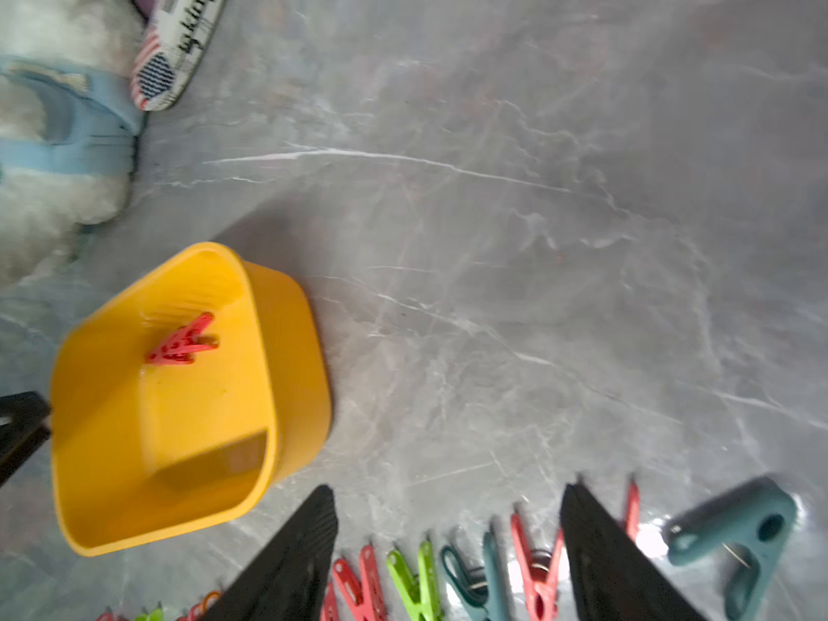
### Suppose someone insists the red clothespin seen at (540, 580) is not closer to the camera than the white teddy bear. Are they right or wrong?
Wrong

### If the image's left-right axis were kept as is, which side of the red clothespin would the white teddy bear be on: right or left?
Left

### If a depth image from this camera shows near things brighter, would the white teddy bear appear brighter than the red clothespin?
No

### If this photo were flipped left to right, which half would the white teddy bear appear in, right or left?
Right

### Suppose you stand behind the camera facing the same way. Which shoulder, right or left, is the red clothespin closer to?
Right

